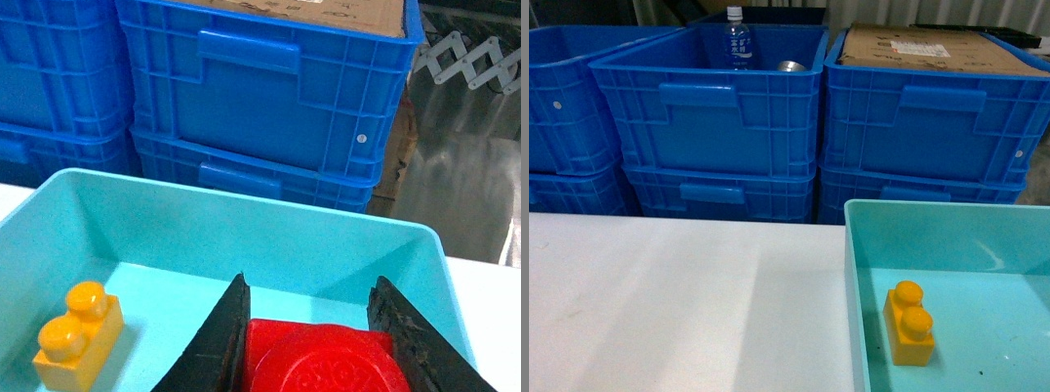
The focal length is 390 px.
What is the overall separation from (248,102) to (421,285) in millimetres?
254

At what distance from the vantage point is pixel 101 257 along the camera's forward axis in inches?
14.91

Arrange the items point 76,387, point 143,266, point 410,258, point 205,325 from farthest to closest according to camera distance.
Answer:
point 143,266 → point 410,258 → point 76,387 → point 205,325

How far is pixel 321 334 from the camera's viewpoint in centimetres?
7.3

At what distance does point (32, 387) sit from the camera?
0.28m

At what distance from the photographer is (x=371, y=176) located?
0.44 metres

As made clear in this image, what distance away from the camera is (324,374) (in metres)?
0.07

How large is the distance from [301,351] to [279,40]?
35.4 cm

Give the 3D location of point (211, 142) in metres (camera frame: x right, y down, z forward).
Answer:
(-0.059, -0.063, 0.475)

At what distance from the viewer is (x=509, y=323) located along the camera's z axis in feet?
1.18

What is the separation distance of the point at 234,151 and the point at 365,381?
419 mm

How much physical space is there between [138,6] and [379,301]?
0.41m

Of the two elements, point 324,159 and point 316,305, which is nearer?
point 316,305

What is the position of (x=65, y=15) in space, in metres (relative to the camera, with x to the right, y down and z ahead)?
(-0.191, -0.177, 0.388)

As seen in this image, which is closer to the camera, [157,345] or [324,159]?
[157,345]

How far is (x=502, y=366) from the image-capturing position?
32.4 centimetres

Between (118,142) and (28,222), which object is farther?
(118,142)

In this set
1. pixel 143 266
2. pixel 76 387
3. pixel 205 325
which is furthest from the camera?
pixel 143 266

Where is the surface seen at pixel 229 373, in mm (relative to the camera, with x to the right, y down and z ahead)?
(-5, 31, 69)

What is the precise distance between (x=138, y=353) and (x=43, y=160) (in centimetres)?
31.8

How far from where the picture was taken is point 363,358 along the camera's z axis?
2.77 inches

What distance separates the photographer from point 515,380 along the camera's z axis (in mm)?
315

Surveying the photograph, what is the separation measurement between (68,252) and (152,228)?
7.4 cm
